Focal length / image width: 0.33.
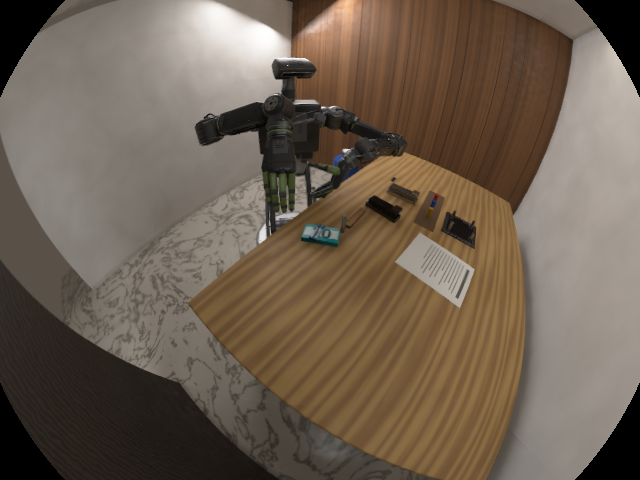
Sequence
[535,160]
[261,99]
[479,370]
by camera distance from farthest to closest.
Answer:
1. [261,99]
2. [535,160]
3. [479,370]

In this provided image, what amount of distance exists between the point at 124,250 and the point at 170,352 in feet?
3.781

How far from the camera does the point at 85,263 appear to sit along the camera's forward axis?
40.31 inches

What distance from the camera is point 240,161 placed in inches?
85.82

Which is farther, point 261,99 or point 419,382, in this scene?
point 261,99

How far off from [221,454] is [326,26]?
10.852ft

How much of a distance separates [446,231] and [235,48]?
7.581 ft

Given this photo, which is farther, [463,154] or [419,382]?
[463,154]

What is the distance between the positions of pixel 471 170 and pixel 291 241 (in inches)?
71.72

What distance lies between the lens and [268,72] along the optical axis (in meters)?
1.776

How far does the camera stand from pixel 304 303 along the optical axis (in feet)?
1.881

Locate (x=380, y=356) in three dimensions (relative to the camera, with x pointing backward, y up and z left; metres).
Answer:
(-0.468, -0.297, -0.154)

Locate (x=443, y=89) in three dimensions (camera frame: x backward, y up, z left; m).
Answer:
(-1.268, 1.293, -1.061)

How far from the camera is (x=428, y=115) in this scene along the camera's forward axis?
1505mm

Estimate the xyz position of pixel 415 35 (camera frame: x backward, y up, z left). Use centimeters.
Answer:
(-106.6, 176.1, -82.2)

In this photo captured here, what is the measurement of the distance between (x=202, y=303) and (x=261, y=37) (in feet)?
8.101

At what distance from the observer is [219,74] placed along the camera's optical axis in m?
1.383

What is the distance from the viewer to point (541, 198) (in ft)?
3.104

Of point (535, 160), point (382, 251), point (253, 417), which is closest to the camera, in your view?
point (382, 251)

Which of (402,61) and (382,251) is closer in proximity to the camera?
(382,251)

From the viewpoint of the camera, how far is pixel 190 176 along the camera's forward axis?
1741 millimetres

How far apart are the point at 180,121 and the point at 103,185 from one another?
867mm

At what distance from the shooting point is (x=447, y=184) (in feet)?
3.784
